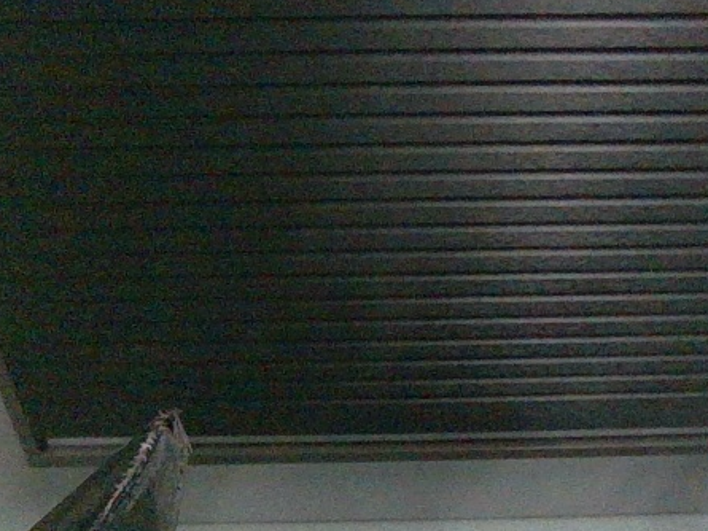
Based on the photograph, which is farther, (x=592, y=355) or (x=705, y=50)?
(x=592, y=355)

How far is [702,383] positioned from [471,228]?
0.288 meters

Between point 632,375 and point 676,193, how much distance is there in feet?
0.614

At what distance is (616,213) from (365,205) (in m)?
0.206

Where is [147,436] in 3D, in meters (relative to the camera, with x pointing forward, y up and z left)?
(0.091, -0.024, 0.029)

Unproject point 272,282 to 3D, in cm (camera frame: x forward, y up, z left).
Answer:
(56.0, -1.5, 7.0)

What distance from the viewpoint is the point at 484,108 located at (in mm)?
485

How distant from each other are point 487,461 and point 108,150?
479 millimetres

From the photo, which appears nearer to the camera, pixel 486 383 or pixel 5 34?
pixel 5 34

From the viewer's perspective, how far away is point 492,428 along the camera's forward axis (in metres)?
0.638

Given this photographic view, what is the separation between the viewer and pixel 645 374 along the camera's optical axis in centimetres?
59.5

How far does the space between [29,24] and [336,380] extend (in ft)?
1.241

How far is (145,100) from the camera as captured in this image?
1.613 feet

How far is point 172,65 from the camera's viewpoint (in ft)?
1.572

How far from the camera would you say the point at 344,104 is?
0.486m

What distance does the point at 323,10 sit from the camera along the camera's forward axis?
45.8cm

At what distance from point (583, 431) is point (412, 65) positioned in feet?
1.327

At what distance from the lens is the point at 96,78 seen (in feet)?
1.597

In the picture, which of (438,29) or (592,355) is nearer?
(438,29)

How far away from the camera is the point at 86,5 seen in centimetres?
46.3

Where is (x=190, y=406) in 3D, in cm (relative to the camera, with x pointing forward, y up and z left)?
(62.0, -13.6, 15.7)
